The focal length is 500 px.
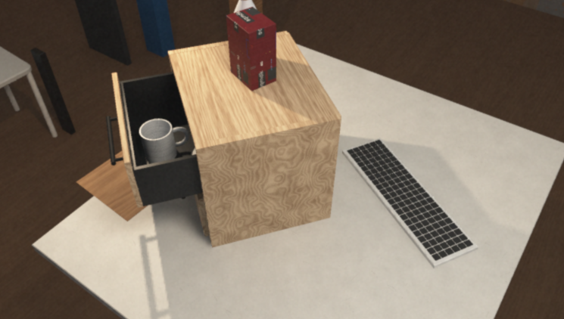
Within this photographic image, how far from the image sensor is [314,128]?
41.94 inches

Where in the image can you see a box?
(252, 48)

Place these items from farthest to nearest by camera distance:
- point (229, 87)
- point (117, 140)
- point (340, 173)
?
point (117, 140) → point (340, 173) → point (229, 87)

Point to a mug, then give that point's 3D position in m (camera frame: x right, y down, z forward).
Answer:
[162,145], at (-0.276, -0.032, 1.151)

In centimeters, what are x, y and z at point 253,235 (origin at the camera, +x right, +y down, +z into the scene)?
(-7.0, 19.1, 125.7)

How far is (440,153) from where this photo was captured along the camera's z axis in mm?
1480

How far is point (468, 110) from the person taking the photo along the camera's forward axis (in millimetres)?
1619

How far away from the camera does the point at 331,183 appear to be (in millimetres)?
1210

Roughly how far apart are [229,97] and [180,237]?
38.8cm

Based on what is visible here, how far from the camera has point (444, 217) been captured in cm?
128.9

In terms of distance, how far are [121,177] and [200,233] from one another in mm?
313

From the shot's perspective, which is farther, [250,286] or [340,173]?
[340,173]

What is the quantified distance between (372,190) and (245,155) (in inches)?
18.06

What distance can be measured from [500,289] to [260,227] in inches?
22.63

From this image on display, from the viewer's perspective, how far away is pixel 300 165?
1132 mm

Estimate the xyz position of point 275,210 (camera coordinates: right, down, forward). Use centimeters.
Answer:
(-1.7, 12.4, 121.5)

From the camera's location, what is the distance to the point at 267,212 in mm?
1212

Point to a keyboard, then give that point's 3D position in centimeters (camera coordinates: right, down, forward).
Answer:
(409,203), at (33.4, 11.6, 132.1)

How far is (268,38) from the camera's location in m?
1.072

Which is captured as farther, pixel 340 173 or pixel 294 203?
pixel 340 173
